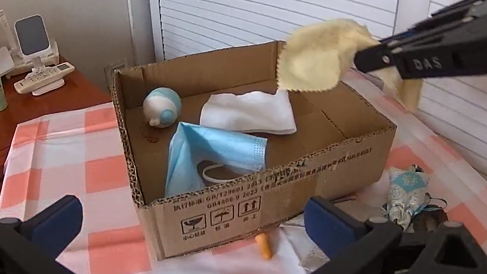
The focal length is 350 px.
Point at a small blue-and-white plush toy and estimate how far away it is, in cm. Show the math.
Position in the image: (162, 106)
Edges: (162, 87), (162, 127)
Apparent size = 127 - 87 = 40 px
Physical size ~ 4.7 cm
Depth = focal length * physical size / apparent size = 350 * 4.7 / 40 = 41.1 cm
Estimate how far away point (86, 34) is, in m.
0.958
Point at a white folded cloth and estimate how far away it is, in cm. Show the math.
Position in the image: (248, 112)
Edges: (201, 112), (292, 112)
Apparent size = 292 - 201 = 91 px
Physical size ~ 10.8 cm
Depth = focal length * physical size / apparent size = 350 * 10.8 / 91 = 41.5 cm
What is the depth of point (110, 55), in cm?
104.5
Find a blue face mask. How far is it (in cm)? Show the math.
Position in the image: (210, 154)
Edges: (167, 159), (264, 167)
Apparent size = sqrt((264 - 167)**2 + (167 - 159)**2) = 97 px
Physical size ~ 8.9 cm
Depth = focal length * physical size / apparent size = 350 * 8.9 / 97 = 32.1 cm
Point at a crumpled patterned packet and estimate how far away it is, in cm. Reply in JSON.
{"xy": [406, 190], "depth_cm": 28.6}
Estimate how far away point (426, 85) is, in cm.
44.0
